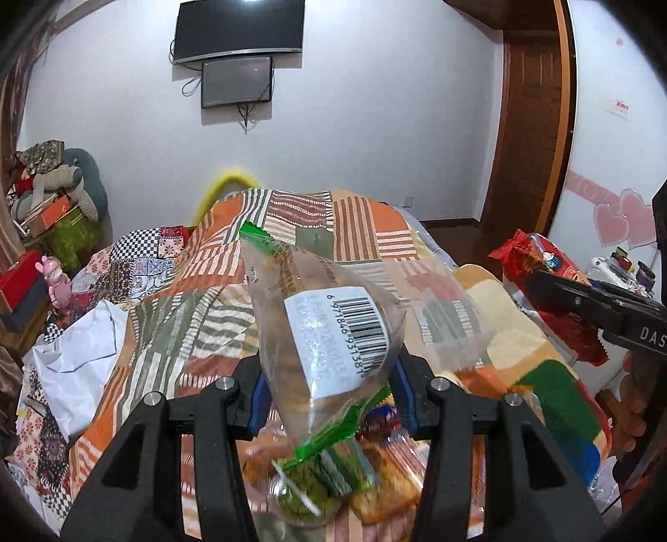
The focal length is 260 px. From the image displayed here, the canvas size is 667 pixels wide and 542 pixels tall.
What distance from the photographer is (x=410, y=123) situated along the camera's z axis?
1.53 meters

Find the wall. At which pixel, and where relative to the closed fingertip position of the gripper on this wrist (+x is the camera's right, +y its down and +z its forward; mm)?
[375,125], offset (273, -979, 1350)

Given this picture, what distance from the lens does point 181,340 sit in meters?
0.30

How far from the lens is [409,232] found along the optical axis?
71.7cm

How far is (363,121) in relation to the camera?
1441 millimetres

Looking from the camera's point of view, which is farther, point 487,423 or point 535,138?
point 535,138

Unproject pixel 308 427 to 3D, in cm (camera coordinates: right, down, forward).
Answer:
(-0.7, 4.4, 6.1)

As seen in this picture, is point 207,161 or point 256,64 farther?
point 207,161

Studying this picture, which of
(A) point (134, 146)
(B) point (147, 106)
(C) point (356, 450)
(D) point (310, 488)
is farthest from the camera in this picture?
(A) point (134, 146)

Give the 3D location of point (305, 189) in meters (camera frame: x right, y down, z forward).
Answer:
(-0.184, -0.513, 1.592)

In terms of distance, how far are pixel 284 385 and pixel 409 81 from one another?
1.91 m

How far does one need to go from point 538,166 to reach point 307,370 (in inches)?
86.80

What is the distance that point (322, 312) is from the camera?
3.20 inches

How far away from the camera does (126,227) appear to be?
125.5 centimetres

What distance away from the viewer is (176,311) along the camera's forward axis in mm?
328

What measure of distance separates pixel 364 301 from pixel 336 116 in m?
1.60

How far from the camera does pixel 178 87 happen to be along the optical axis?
3.150ft

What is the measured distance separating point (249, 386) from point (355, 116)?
5.496ft

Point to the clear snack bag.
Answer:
[334, 334]
